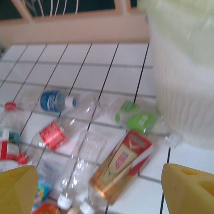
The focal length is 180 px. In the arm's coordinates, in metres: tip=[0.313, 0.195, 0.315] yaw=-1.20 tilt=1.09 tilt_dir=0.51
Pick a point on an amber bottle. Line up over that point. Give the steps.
Amber bottle: at (124, 165)
Going straight down, the gripper lands at: (141, 213)
Error right in the image ≈ -0.014 m
Error up in the image ≈ 0.074 m
Image right, in the arm's axes = (cos(yaw), sin(yaw)) = (cos(-1.20), sin(-1.20)) = (0.362, -0.932)
Image up, in the arm's axes = (-sin(yaw), cos(yaw)) = (0.932, 0.362)
Move = error right · image right + error up · image up = -0.014 · (0.362, -0.932) + 0.074 · (0.932, 0.362) = (0.064, 0.040) m
Goal = tip + move = (0.313, 0.195) + (0.064, 0.040) = (0.377, 0.235) m
Distance to move = √(0.064² + 0.040²) = 0.075 m
Lined up to begin with (within 0.02 m)? 0.075 ≥ 0.02, so no
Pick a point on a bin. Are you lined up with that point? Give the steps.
Bin: at (198, 89)
Going straight down, the gripper lands at: (141, 213)
Error right in the image ≈ 0.100 m
Error up in the image ≈ 0.114 m
Image right, in the arm's axes = (cos(yaw), sin(yaw)) = (cos(-1.20), sin(-1.20)) = (0.362, -0.932)
Image up, in the arm's axes = (-sin(yaw), cos(yaw)) = (0.932, 0.362)
Move = error right · image right + error up · image up = 0.100 · (0.362, -0.932) + 0.114 · (0.932, 0.362) = (0.142, -0.052) m
Goal = tip + move = (0.313, 0.195) + (0.142, -0.052) = (0.455, 0.143) m
Distance to move = √(0.142² + (-0.052)²) = 0.151 m
Lined up (within 0.02 m)? 0.151 ≥ 0.02, so no
